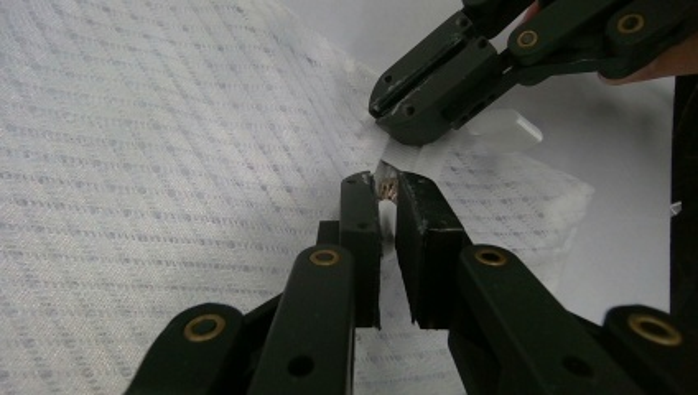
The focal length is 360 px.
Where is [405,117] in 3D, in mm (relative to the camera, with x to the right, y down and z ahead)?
(17, -25, 111)

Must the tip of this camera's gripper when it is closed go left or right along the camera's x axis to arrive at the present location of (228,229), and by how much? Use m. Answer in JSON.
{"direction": "left", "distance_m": 0.044}

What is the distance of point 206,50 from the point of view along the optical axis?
11.8 centimetres

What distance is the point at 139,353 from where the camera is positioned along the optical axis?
0.084 m

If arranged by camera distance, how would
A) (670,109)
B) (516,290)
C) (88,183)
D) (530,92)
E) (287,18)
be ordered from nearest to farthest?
(516,290), (88,183), (287,18), (530,92), (670,109)

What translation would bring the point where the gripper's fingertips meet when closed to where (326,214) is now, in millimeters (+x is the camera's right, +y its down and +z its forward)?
(-17, 3, 1)

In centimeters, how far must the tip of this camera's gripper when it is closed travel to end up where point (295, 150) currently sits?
3.3

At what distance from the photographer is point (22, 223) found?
0.085m

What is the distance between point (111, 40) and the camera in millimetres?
108

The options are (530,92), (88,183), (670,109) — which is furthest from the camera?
(670,109)

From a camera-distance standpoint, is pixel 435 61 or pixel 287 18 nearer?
pixel 435 61

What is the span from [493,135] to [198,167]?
10.6 centimetres

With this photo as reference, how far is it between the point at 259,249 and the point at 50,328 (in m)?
0.049

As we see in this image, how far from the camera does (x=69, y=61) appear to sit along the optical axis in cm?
10.1

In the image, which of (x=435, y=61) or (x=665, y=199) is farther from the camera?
(x=665, y=199)

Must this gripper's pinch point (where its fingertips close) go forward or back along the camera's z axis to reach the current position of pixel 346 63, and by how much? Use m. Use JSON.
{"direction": "forward", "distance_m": 0.025}

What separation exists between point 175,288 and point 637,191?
0.689 ft

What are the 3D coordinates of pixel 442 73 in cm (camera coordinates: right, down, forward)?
(2.8, -3.7, 10.6)

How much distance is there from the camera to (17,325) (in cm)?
7.8

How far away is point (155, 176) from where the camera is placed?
99 mm

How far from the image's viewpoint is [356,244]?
6.9cm

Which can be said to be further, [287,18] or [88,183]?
[287,18]

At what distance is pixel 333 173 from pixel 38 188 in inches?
3.09

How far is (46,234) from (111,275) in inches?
0.70

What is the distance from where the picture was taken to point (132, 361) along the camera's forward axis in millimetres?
83

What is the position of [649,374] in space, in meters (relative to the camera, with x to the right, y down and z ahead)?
(0.040, 0.024, 0.047)

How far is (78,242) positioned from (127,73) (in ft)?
0.170
